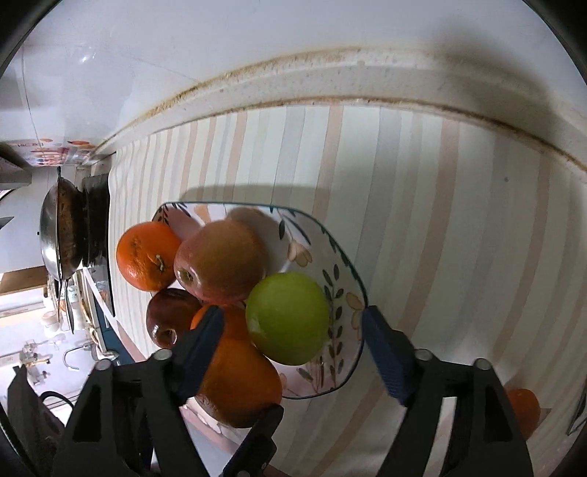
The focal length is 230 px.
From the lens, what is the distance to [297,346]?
11.9 centimetres

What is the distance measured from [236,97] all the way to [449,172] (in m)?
0.176

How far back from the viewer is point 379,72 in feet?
0.312

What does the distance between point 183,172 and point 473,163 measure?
279 mm

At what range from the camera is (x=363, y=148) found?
0.138 meters

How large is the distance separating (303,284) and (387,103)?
13.5 cm

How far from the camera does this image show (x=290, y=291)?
124 millimetres

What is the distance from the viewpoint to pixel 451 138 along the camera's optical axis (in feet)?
0.348

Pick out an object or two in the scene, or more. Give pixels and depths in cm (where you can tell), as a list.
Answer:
- white back ledge (330,84): 12.4 cm
- pan (59,235)
- large orange (239,382): 11.2 cm
- green apple (288,317): 11.8 cm
- striped mat (422,220): 12.5 cm
- plate (349,264): 12.2 cm

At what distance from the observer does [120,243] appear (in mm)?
180

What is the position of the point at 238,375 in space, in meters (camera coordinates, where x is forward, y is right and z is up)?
(0.114, -0.031, -0.073)

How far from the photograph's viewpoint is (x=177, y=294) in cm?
19.5

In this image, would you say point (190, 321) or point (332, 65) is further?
point (190, 321)

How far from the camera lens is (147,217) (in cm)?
29.2

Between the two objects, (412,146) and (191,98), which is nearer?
(412,146)

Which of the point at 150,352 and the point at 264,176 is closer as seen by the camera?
the point at 264,176

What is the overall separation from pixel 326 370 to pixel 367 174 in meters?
0.140

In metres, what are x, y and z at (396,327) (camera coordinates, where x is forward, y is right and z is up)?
(0.139, 0.072, -0.054)
